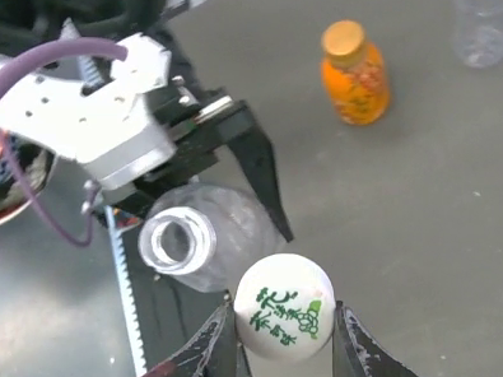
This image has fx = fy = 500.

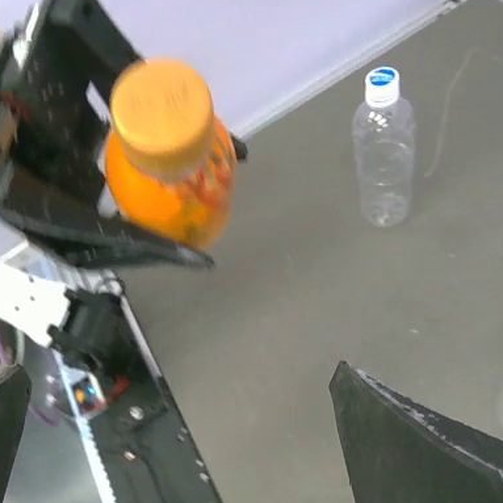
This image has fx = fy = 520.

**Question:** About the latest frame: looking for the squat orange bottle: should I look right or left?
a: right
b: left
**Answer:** b

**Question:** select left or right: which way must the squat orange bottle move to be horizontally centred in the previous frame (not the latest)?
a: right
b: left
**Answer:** b

